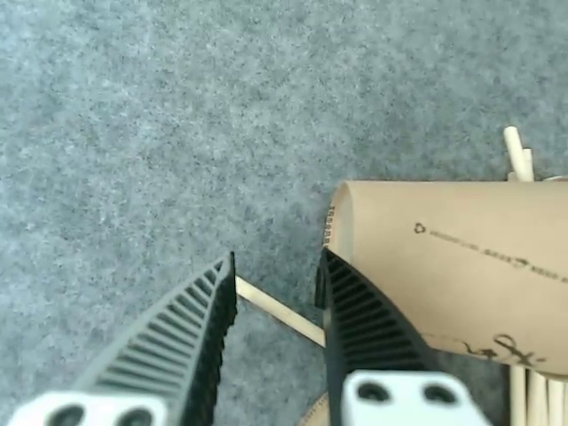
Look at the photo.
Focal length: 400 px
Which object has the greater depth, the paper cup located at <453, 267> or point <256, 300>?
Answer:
Point <256, 300>
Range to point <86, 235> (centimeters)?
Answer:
Around 15.0 cm
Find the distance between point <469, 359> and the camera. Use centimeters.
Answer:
Around 17.6 cm
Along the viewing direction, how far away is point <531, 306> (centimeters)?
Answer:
Around 11.5 cm
